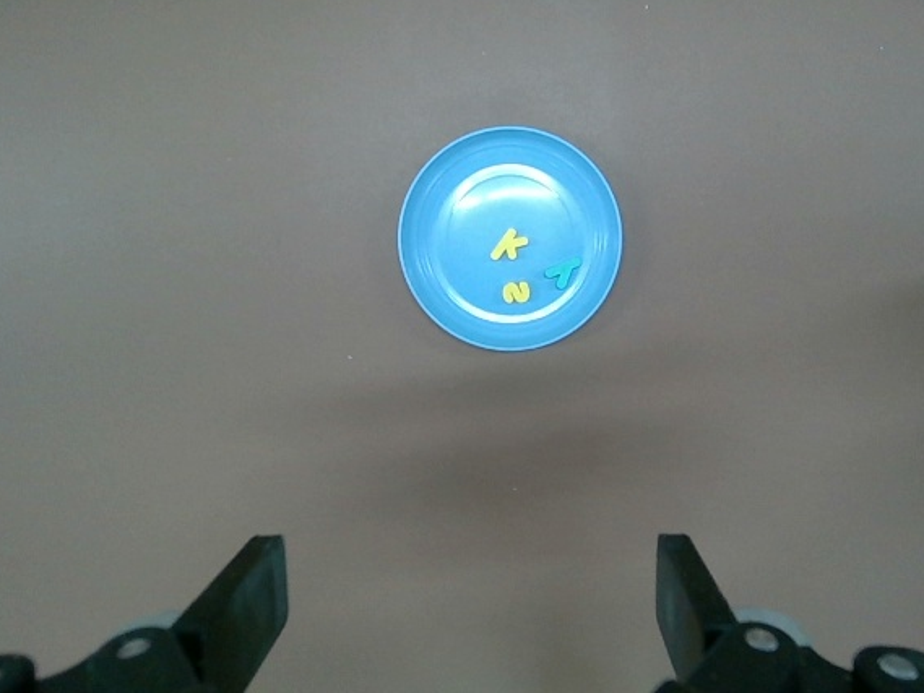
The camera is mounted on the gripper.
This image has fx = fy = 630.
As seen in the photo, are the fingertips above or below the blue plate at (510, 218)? below
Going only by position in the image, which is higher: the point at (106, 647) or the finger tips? the finger tips
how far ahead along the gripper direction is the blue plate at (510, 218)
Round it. 42 cm
